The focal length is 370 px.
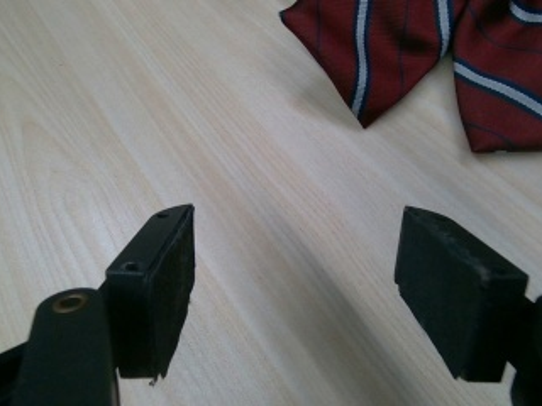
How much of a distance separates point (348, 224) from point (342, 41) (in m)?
0.078

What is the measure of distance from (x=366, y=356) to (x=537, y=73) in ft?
0.429

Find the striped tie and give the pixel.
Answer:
[486, 58]

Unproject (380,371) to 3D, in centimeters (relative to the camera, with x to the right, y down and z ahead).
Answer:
(4.0, 6.2, 13.5)

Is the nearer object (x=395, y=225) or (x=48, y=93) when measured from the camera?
(x=395, y=225)

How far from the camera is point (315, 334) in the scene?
14.2 cm

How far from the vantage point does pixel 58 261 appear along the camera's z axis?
6.48 inches

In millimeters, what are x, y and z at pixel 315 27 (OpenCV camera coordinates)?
(19, -73, 154)

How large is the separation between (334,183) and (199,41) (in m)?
0.108

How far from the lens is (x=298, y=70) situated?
181 millimetres

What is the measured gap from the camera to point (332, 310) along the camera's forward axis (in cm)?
14.4

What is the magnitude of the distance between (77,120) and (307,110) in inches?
4.68

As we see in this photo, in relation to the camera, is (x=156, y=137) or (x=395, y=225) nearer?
(x=395, y=225)

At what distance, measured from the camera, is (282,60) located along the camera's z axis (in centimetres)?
18.5

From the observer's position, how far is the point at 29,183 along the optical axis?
0.589ft

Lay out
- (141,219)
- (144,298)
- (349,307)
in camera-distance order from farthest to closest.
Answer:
1. (141,219)
2. (349,307)
3. (144,298)

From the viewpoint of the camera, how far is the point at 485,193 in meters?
0.152

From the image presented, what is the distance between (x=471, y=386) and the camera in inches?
4.74
